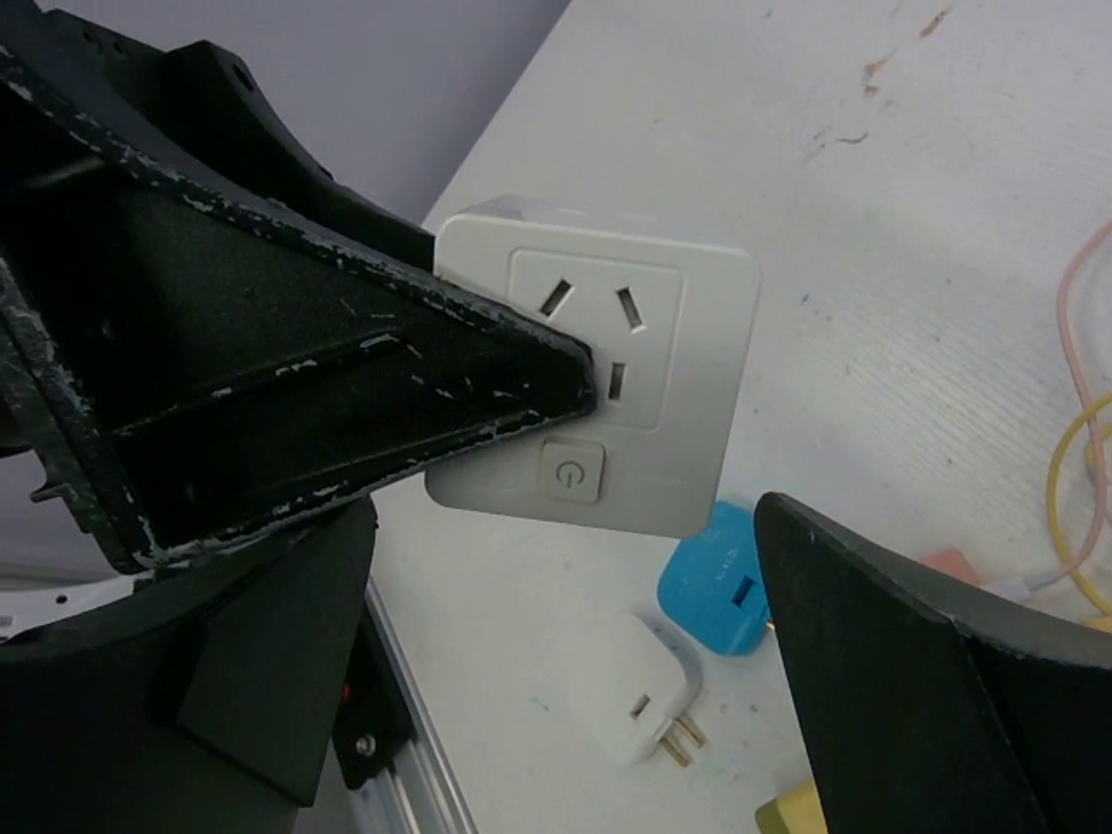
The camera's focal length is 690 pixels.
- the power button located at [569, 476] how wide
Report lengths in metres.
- 0.012 m
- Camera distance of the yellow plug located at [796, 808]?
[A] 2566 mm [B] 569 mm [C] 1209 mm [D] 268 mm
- D
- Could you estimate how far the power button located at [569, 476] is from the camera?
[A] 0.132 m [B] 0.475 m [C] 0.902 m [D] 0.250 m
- A
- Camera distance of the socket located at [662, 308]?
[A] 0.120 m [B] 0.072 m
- A
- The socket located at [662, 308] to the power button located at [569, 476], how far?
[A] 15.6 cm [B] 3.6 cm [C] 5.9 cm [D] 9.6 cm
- B
